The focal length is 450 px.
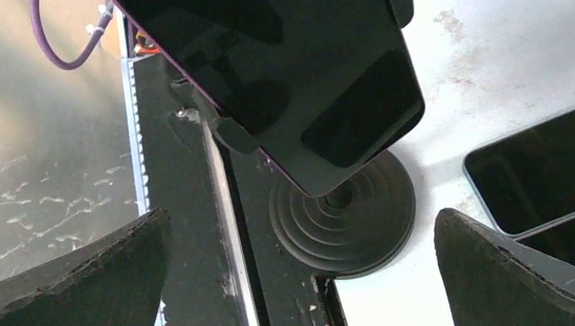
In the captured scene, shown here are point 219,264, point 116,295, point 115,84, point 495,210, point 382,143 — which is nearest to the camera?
point 116,295

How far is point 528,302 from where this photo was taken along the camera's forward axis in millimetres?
84

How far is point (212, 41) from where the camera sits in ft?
0.453

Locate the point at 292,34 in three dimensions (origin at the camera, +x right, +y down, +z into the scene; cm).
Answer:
(0.2, -4.2, 14.8)

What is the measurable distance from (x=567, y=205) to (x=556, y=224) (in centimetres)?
1.5

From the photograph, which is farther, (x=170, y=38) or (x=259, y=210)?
(x=259, y=210)

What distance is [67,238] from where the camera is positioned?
0.392 meters

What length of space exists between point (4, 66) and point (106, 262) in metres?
0.497

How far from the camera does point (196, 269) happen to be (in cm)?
35.4

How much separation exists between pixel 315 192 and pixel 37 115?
0.371m

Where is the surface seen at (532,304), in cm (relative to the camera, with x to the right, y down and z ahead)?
(4.6, 2.7, 8.3)

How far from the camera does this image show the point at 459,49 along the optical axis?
1.254 ft

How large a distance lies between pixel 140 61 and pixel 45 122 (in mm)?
112

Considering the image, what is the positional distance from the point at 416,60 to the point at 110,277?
342 millimetres

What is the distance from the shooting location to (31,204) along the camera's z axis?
0.415m

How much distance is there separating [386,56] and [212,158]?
0.245 meters

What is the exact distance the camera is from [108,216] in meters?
0.391

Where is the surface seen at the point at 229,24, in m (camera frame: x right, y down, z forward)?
(-0.017, -0.042, 0.137)

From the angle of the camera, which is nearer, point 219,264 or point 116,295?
point 116,295

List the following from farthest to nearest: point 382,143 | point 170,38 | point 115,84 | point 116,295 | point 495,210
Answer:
point 115,84 → point 495,210 → point 382,143 → point 170,38 → point 116,295

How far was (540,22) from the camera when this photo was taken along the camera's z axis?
37.4 centimetres

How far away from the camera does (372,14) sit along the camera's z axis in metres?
0.156

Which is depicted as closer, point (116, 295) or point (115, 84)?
point (116, 295)
